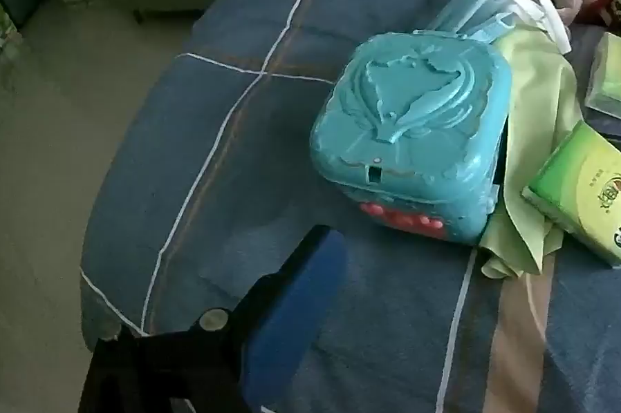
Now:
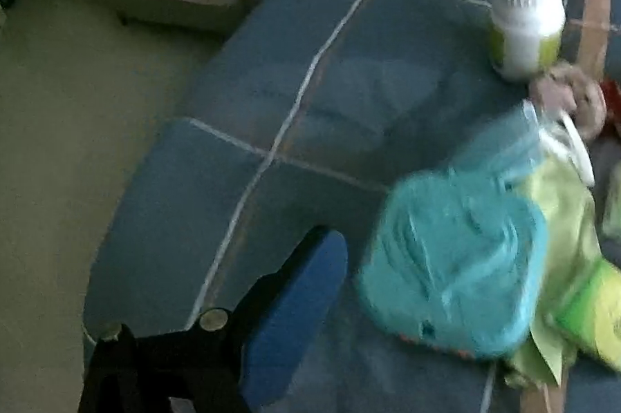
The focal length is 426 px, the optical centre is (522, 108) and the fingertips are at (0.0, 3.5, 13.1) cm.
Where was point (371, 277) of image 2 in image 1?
[324, 125]
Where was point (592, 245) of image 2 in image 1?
[574, 114]
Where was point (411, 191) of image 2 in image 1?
[371, 45]
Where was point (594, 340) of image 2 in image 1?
[576, 212]
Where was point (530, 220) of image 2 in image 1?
[490, 63]
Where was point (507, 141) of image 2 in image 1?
[473, 1]
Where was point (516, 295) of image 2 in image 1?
[469, 130]
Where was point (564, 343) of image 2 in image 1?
[546, 222]
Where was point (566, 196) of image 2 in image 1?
[542, 65]
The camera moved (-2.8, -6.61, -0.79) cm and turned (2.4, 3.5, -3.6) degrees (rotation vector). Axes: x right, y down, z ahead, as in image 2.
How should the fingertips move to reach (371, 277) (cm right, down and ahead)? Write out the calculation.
Match in image 1: (324, 125)
Lens distortion: too large to triangulate
Estimated depth ~ 16.9 cm
Right of the camera ~ -6.7 cm
Down from the camera ~ 7.5 cm
From the fingertips = (right, down, depth) - fingertips = (-6.7, 7.5, 16.9) - (0.0, 3.5, 13.1) = (-6.7, 4.0, 3.8) cm
Between the fingers? no
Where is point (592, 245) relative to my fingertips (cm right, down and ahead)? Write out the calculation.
Match in image 1: (574, 114)
Lens distortion: small
Corrected for the turn = (574, 114) rotated by (-2.4, -3.5, 3.6) degrees = (547, 134)
Shift in y = 134 - 245 = -111 px
Pixels from centre = 134 - 108 = 26 px
Depth = (focal length * move down - pixels from centre * move ahead) / shift = (426 * (-6.61) - 26 * (-0.79)) / (-111) = (-2815.86 - (-20.54)) / (-111) = -2795.32 / (-111) = 25.2 cm
Right of the camera ~ 4.3 cm
Down from the camera ~ 8.5 cm
From the fingertips = (right, down, depth) - fingertips = (4.3, 8.5, 25.2) - (0.0, 3.5, 13.1) = (4.3, 5.0, 12.1) cm
Between the fingers? no
